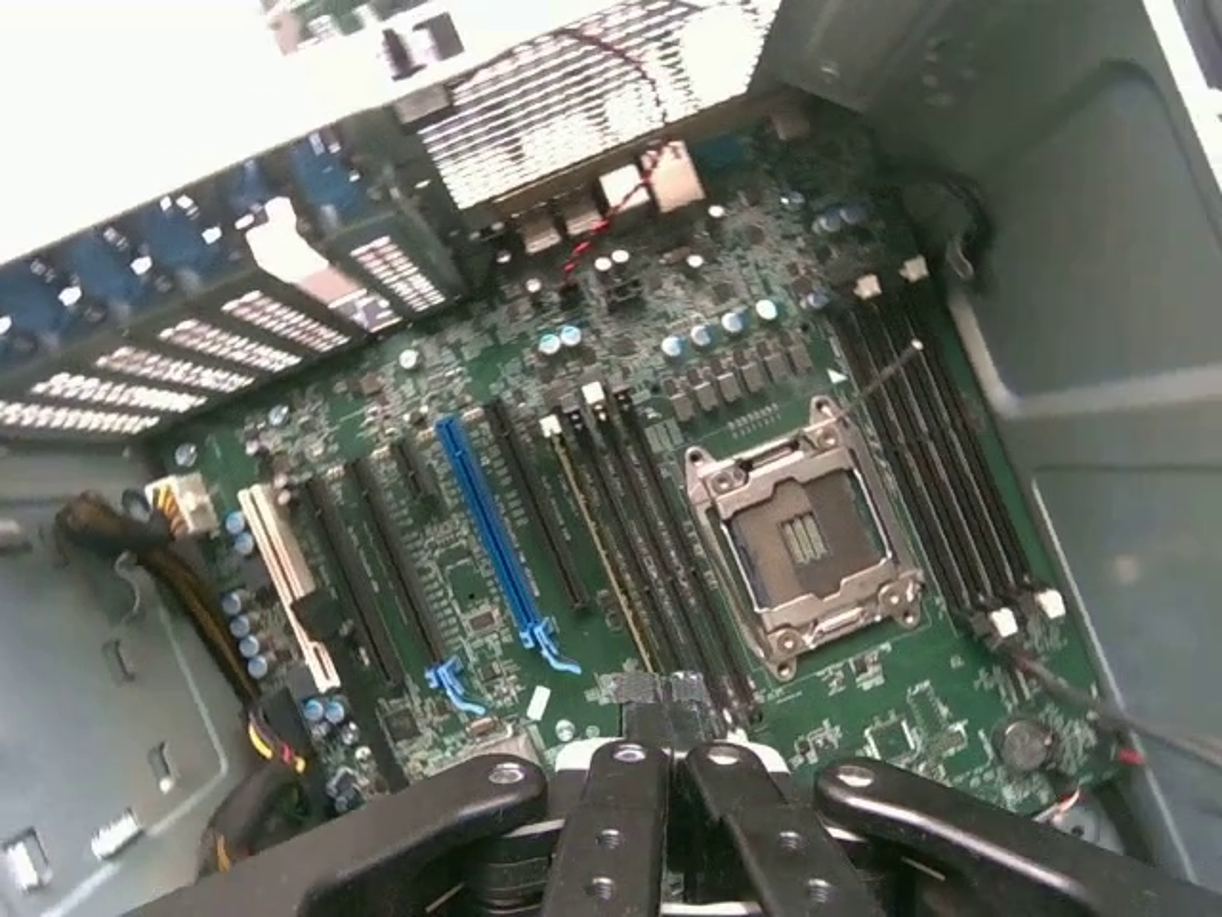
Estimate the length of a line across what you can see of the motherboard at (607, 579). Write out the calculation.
True span ≈ 30.7 cm
Edges: (300, 709), (989, 420)
Apparent span = √((989 − 300)² + (709 − 420)²) = 747 px
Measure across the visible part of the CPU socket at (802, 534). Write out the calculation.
True span ≈ 8.3 cm
Edges: (767, 446), (844, 635)
Apparent span = √((844 − 767)² + (635 − 446)²) = 204 px
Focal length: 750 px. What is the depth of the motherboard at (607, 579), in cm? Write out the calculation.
Depth = focal length × true span ÷ apparent span = 750 × 30.7 ÷ 747 = 30.8 cm
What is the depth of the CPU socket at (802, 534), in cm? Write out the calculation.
Depth = focal length × true span ÷ apparent span = 750 × 8.3 ÷ 204 = 30.5 cm
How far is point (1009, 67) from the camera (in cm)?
22.3
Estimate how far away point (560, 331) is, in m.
0.309
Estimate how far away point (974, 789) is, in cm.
31.1
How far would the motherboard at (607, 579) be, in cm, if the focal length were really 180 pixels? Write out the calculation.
Depth = focal length × true span ÷ apparent span = 180 × 30.7 ÷ 747 = 7.4 cm
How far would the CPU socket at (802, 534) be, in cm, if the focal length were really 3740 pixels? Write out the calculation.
Depth = focal length × true span ÷ apparent span = 3740 × 8.3 ÷ 204 = 152.2 cm
